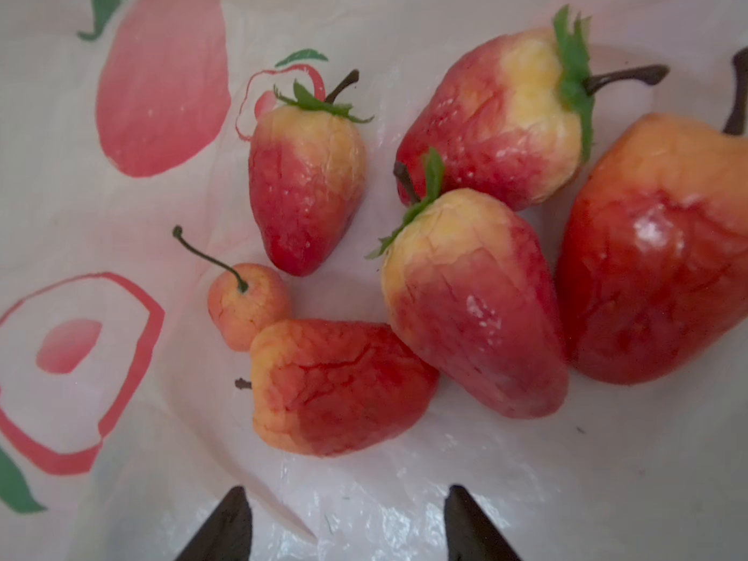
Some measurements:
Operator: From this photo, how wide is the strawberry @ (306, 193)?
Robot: Close to 5 centimeters.
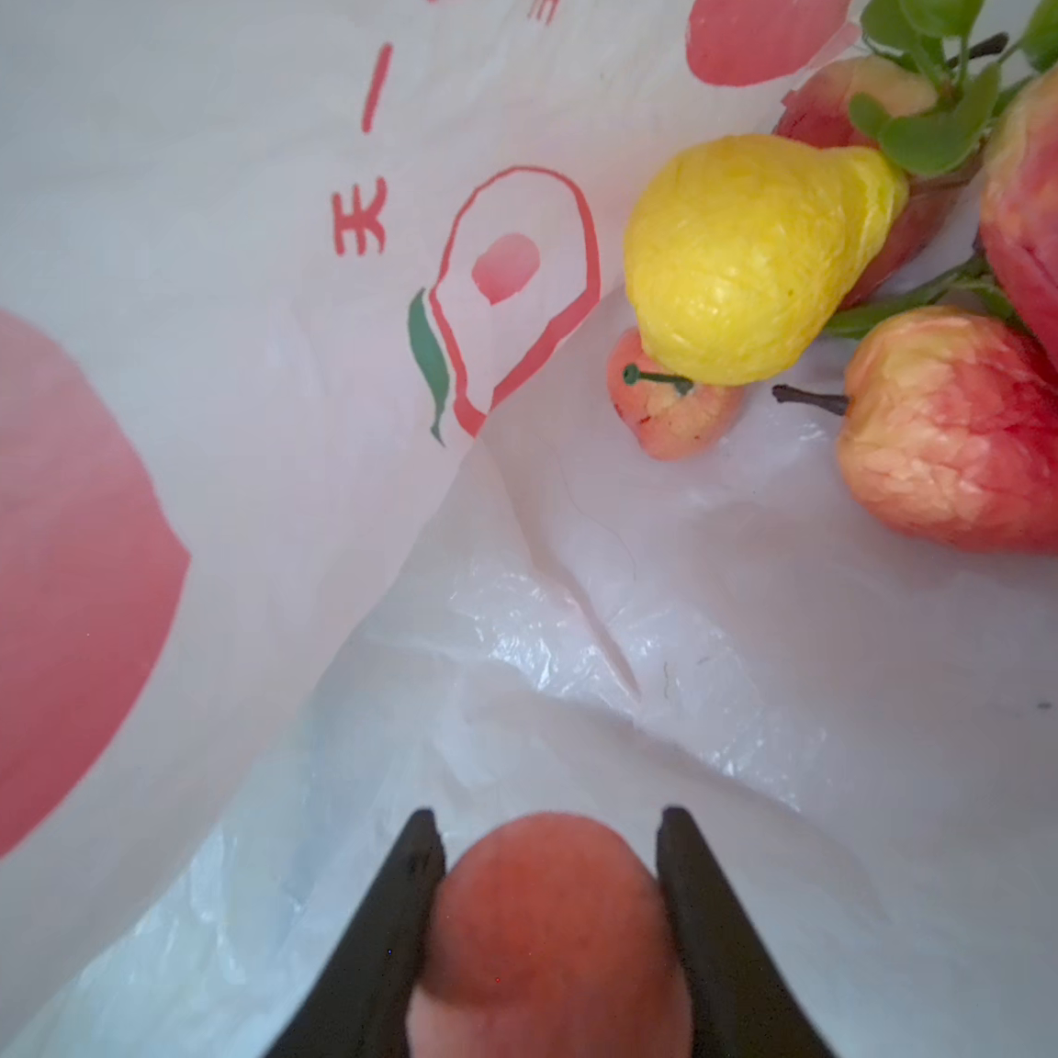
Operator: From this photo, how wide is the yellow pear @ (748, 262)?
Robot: Close to 5 centimeters.
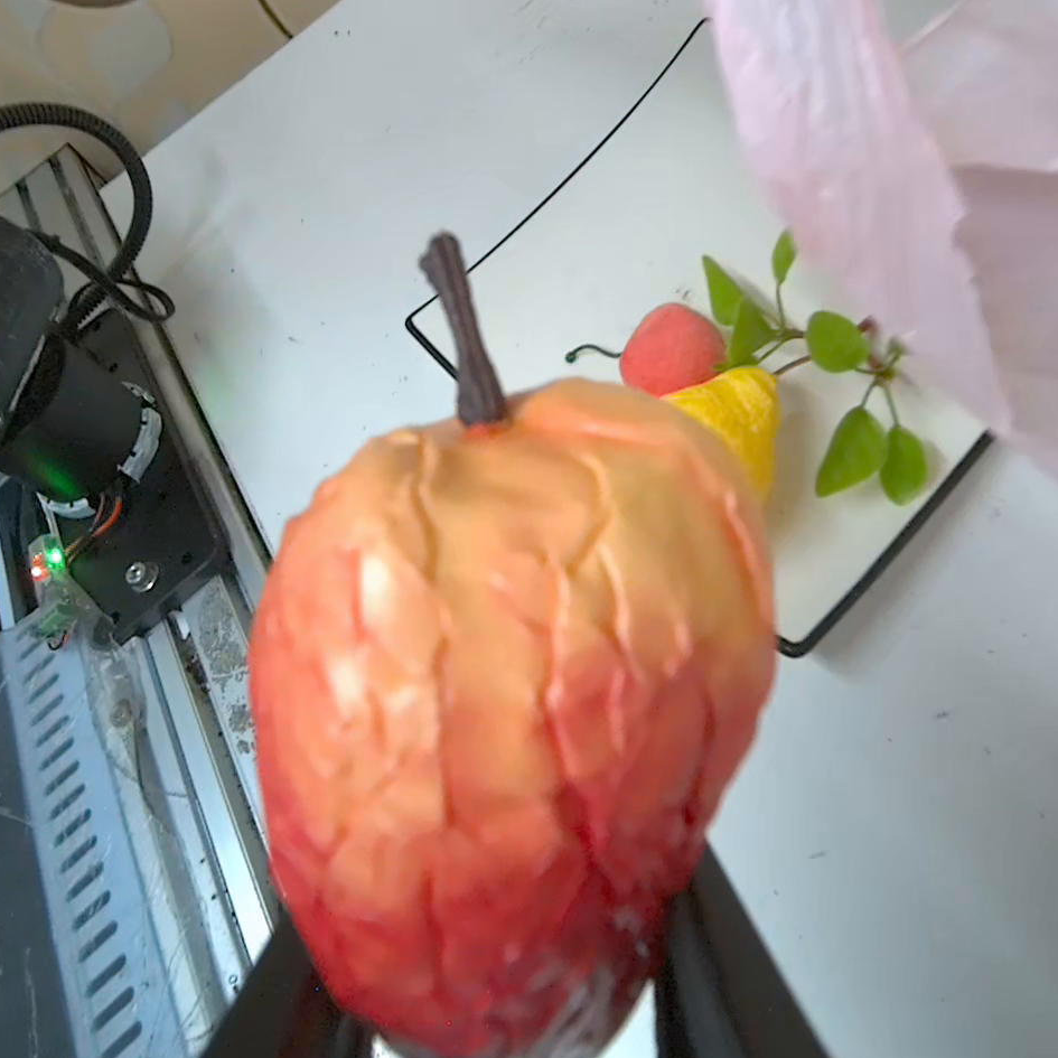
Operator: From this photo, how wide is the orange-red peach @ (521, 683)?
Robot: Close to 5 centimeters.
